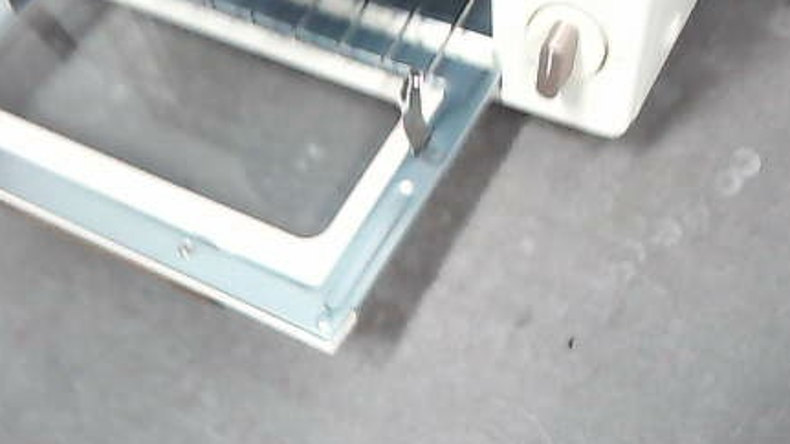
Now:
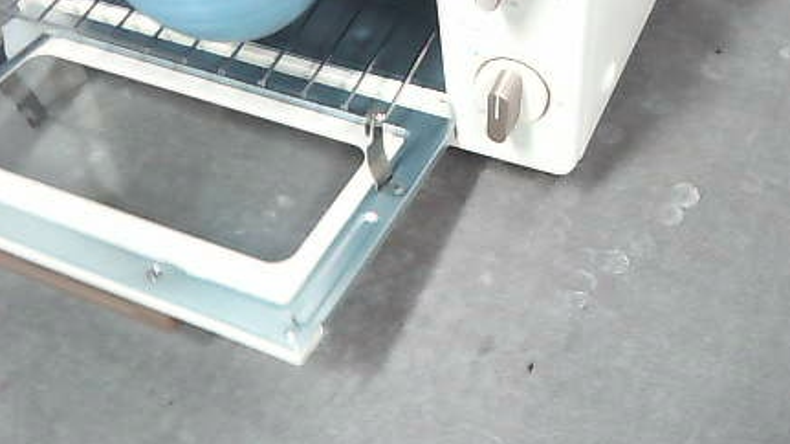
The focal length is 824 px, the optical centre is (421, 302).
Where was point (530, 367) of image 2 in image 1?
[570, 343]
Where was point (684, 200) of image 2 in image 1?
[744, 168]
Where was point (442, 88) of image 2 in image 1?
[489, 34]
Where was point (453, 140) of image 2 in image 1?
[497, 93]
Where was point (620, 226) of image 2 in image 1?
[673, 194]
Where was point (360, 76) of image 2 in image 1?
[406, 17]
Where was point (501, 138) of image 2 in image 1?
[551, 93]
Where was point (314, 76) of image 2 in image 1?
[356, 17]
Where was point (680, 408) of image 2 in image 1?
[729, 394]
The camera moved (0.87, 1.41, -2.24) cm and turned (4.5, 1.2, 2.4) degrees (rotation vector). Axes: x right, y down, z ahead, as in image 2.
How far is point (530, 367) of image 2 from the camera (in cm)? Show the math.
Same point in image 1: (570, 343)
Lens distortion: small
With the camera's turn undone = (570, 343) rotated by (-4.5, -1.2, -2.4) degrees = (556, 402)
Shift in y = 402 - 367 = 35 px
Pixels from centre = 402 - 302 = 100 px
Depth = (focal length * move down - pixels from centre * move ahead) / shift = (824 * 1.41 - 100 * (-2.24)) / 35 = (1161.84 - (-224)) / 35 = 1385.84 / 35 = 39.6 cm
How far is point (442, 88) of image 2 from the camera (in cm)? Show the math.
Same point in image 1: (489, 34)
Lens distortion: small
With the camera's turn undone = (489, 34) rotated by (-4.5, -1.2, -2.4) degrees = (461, 102)
Shift in x = 461 - 442 = 19 px
Pixels from centre = 461 - 421 = 40 px
Depth = (focal length * move right - pixels from centre * move ahead) / shift = (824 * 0.87 - 40 * (-2.24)) / 19 = (716.88 - (-89.6)) / 19 = 806.48 / 19 = 42.4 cm
